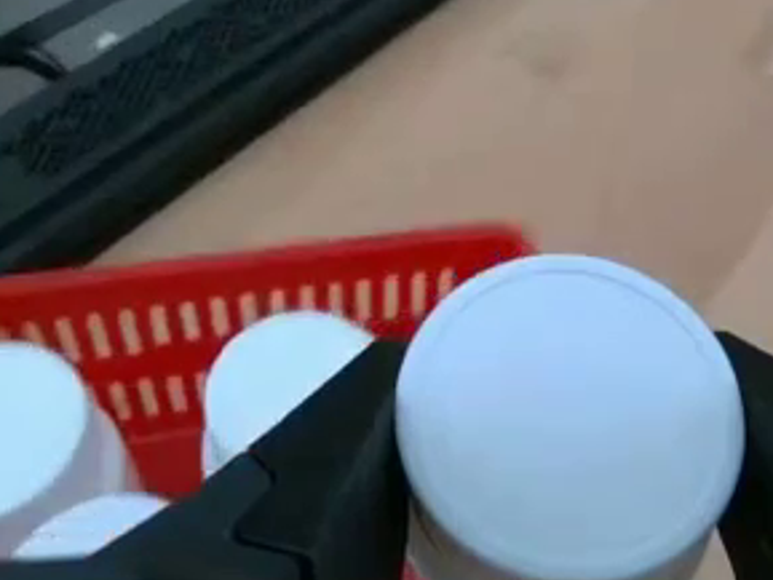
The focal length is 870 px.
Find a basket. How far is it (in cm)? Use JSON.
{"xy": [151, 316], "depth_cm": 20.5}
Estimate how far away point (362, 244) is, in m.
0.208
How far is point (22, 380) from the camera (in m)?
0.163
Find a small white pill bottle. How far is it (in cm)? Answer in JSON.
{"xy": [571, 423], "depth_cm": 9.1}
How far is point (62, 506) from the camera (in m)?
0.150
